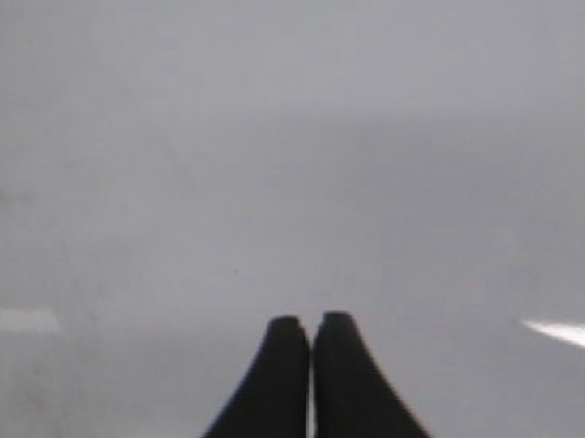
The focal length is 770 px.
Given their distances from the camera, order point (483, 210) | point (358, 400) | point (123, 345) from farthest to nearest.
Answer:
point (123, 345), point (483, 210), point (358, 400)

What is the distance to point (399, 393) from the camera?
227mm

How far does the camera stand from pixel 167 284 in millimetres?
244

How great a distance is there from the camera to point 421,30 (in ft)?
0.742

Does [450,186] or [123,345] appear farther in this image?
[123,345]

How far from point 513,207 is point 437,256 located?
0.026 m

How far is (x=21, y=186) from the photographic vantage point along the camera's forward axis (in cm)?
25.7

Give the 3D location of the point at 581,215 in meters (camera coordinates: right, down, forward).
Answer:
(0.081, -0.001, 0.215)

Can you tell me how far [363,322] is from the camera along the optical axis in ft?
0.752

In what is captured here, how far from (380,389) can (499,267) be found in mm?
134

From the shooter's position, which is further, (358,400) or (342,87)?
(342,87)

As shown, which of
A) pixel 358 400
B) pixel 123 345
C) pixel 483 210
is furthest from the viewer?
pixel 123 345

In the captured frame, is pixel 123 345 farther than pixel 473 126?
Yes

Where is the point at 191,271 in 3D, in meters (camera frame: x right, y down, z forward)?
(-0.031, 0.016, 0.242)

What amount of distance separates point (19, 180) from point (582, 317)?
0.179 meters

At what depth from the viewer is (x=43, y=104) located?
256 millimetres

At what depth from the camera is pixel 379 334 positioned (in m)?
0.228

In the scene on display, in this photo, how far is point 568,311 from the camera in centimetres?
21.6

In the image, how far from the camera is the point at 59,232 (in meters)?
0.253

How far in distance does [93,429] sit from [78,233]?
6.1 cm

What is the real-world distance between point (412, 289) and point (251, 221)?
5.3 centimetres

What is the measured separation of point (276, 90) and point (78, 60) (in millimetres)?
69

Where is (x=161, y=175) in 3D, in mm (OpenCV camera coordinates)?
(-41, -14, 245)
